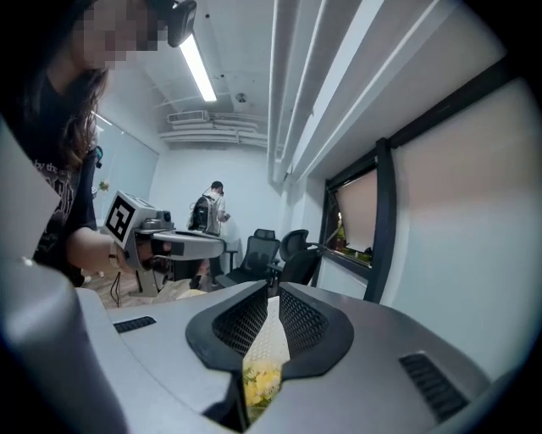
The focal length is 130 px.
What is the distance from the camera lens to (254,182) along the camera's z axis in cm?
264.4

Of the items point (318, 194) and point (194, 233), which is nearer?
point (194, 233)

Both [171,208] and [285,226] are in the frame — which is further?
[171,208]

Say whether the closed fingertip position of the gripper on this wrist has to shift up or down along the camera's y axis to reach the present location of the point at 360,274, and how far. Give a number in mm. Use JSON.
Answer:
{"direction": "down", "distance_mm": 355}

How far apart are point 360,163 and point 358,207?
1.451 feet

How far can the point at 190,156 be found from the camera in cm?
264.3

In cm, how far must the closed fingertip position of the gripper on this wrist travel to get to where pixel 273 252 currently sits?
181.0

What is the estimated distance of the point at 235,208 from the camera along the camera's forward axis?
2.57 meters

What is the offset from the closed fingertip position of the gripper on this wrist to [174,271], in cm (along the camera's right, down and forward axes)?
(-16.7, 4.1, 7.9)

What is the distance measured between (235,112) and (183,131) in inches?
45.91

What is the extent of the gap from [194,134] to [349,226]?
10.633 ft

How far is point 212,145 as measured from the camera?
8.844ft

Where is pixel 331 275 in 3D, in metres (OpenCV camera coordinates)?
(0.651, 0.628, 1.261)

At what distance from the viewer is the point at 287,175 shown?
2.15 metres

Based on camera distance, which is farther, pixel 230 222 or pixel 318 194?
pixel 230 222

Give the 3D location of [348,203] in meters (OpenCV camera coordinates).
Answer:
(0.865, -0.174, 1.321)

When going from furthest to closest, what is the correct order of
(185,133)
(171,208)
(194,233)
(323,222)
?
(171,208), (185,133), (323,222), (194,233)

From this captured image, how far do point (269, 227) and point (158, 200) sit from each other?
9.069 ft

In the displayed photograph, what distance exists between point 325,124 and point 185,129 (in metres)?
2.74

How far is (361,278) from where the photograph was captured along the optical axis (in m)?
0.82

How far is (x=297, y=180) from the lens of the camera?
2238 mm

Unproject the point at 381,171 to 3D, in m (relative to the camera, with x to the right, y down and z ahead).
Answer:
(0.705, -0.301, 0.651)

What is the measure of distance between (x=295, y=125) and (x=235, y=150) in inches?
85.42

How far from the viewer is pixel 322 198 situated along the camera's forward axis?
61.70 inches

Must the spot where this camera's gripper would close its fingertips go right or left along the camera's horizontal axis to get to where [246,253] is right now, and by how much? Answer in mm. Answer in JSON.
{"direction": "left", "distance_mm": 370}

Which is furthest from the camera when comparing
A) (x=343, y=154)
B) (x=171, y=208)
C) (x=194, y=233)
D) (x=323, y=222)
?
(x=171, y=208)

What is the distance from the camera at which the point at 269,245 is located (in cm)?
191.1
